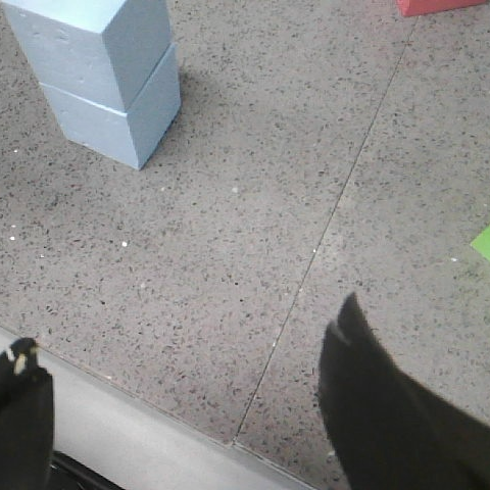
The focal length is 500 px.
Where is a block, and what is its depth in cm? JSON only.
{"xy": [96, 50], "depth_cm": 24.4}
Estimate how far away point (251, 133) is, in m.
0.34
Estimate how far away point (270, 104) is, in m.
0.35
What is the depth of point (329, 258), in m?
0.30
